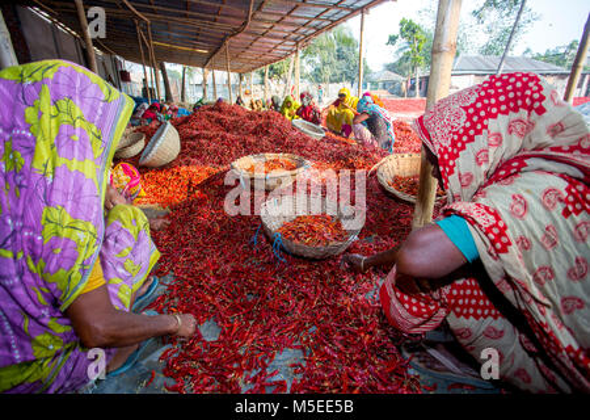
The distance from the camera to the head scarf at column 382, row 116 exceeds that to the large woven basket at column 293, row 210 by 1806 millimeters.
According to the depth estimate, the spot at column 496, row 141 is 942 millimeters from the camera.
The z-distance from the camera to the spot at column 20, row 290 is 821 millimeters.
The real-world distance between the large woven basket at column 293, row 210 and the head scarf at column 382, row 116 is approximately 2304 millimeters.
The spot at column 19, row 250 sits 808 millimeters from the camera.
